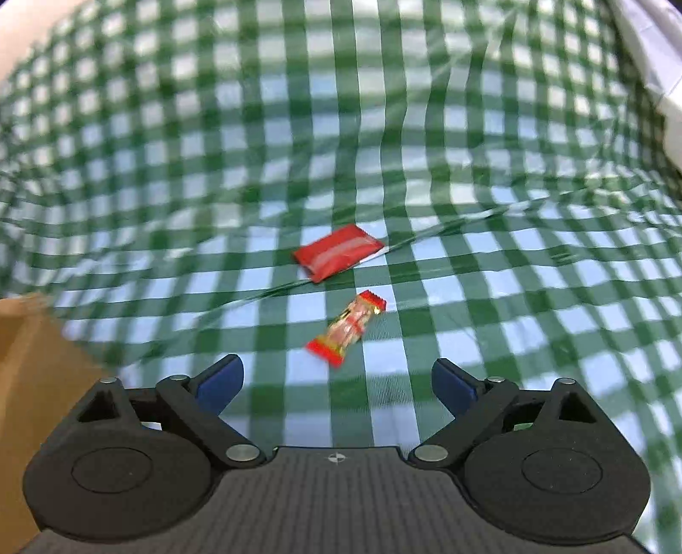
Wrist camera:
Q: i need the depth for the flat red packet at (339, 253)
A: 31 cm from the camera.
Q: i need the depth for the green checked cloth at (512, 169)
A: 38 cm from the camera.
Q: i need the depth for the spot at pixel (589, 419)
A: 6 cm from the camera.
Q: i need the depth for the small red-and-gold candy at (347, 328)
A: 25 cm from the camera.
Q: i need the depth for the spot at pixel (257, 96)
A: 35 cm from the camera.
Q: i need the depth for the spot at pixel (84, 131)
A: 34 cm from the camera.
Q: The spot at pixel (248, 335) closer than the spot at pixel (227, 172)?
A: Yes.
